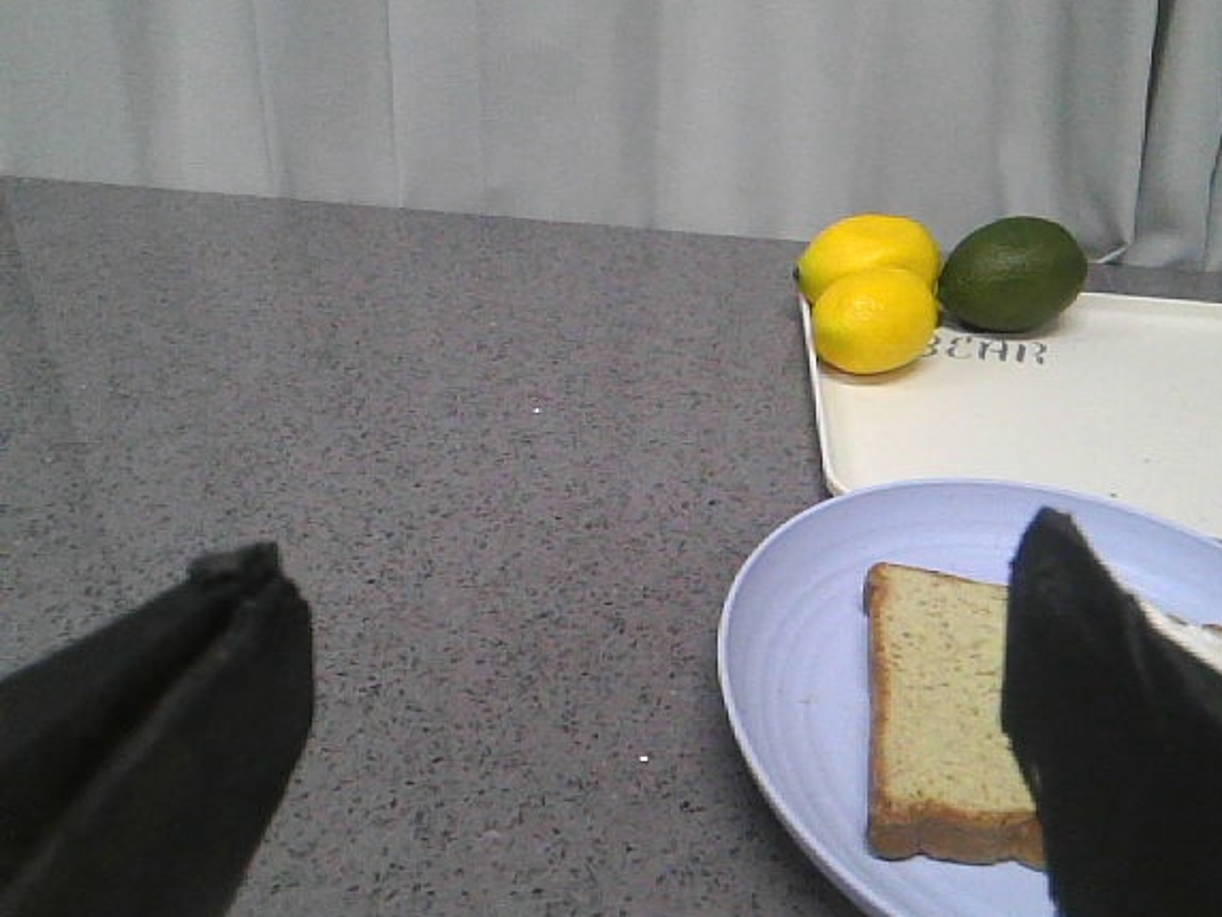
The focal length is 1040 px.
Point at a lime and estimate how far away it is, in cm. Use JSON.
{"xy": [1013, 274], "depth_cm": 60.1}
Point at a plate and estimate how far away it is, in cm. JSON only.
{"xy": [791, 638], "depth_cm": 37.1}
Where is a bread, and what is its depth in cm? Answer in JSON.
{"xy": [947, 789], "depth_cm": 29.8}
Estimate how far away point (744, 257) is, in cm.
72.7
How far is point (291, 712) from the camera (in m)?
0.09
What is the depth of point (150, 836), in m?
0.07
